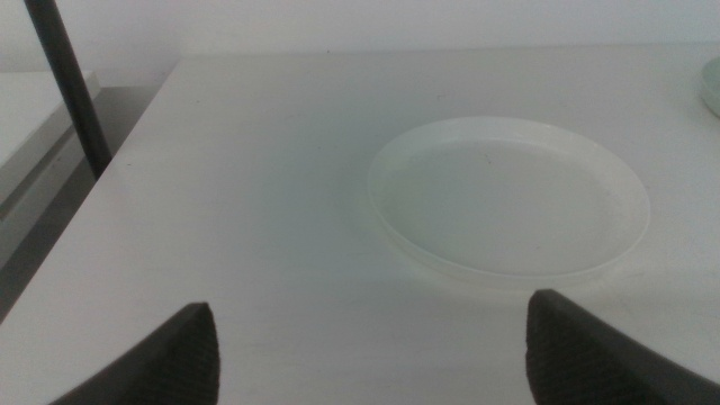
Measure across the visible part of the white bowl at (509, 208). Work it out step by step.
Physical size ≈ 19.2 cm
Edges: (367, 180), (649, 213)
Size in pixels = √((649 − 367)² + (213 − 180)²) = 284 px
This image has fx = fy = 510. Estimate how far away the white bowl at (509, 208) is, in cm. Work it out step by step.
Distance from the camera = focal length × physical size ÷ size in pixels = 510 × 19.2 ÷ 284 = 34.5 cm
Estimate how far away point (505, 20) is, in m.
0.592
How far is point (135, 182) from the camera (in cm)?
40.4
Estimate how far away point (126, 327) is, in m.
0.288
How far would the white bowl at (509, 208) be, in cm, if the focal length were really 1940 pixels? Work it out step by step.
Distance from the camera = focal length × physical size ÷ size in pixels = 1940 × 19.2 ÷ 284 = 131.2 cm
